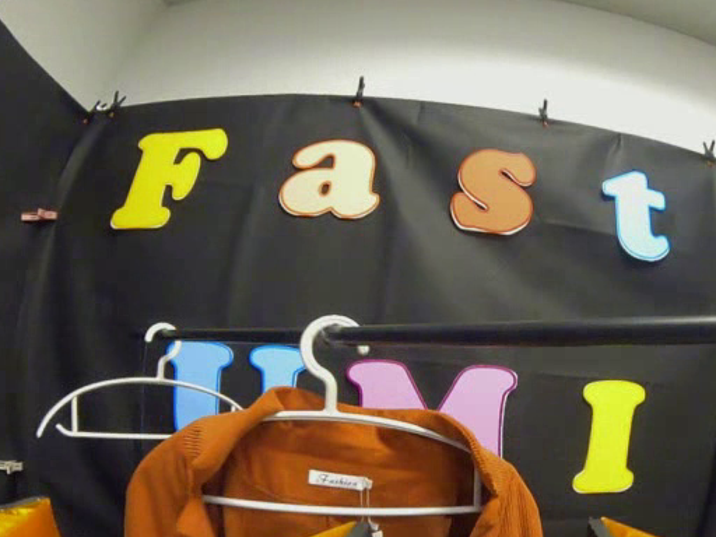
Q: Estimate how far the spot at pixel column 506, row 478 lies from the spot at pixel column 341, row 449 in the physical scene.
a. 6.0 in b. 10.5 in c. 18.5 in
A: a
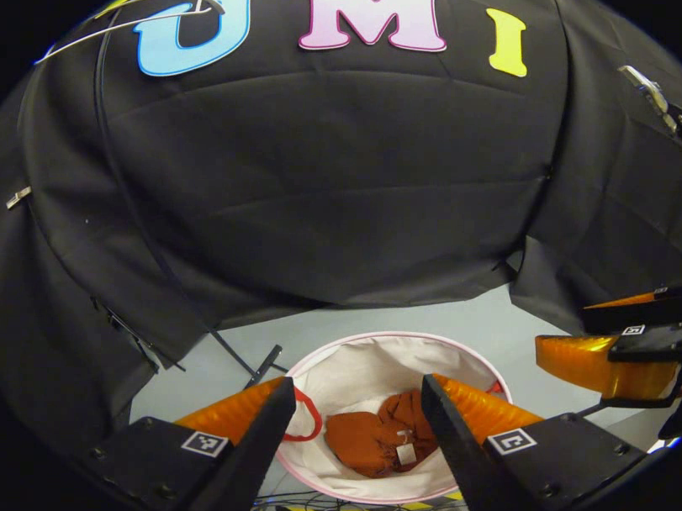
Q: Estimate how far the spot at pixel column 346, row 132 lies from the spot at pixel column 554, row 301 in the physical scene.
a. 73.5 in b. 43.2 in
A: b
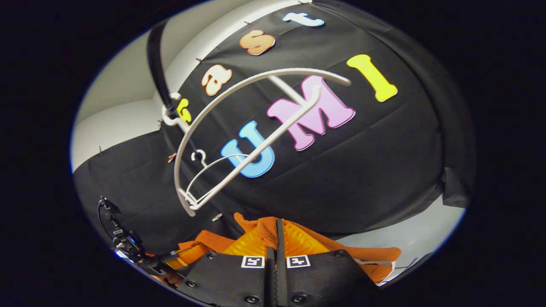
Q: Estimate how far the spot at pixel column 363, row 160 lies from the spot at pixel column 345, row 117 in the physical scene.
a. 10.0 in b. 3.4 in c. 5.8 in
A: a
